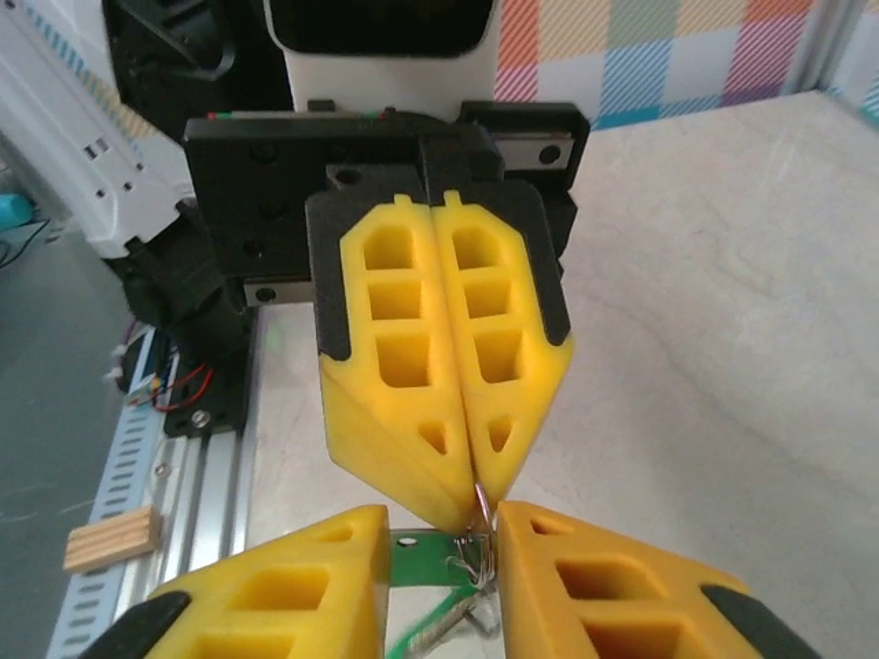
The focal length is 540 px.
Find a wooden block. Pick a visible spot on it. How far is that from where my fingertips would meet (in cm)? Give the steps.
Where the fingertips would meet: at (441, 534), depth ≈ 9.3 cm
Wooden block: at (124, 536), depth ≈ 38.5 cm
Ahead = object depth - fingertip depth = 38.5 - 9.3 = 29.2 cm
Right of the fingertips ≈ -22.4 cm
Down from the fingertips ≈ 11.2 cm
Total distance = √(ahead² + right² + down²) = √(29.2² + (-22.4)² + 11.2²) = 38.5 cm
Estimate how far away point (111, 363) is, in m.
0.53
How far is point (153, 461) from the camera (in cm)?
44.3
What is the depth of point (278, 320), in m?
0.53
